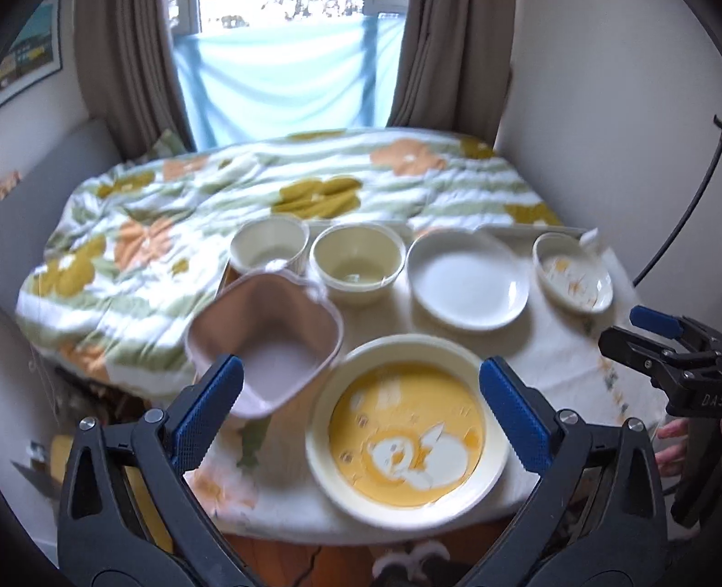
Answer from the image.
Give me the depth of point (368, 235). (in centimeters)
38.2 centimeters.
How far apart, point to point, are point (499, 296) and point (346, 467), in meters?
0.281 meters.
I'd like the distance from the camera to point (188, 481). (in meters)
0.213 meters.
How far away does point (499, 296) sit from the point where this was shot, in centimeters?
34.7 centimeters.
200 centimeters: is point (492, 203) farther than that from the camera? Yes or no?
No.
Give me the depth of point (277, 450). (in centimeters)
26.1 centimeters.
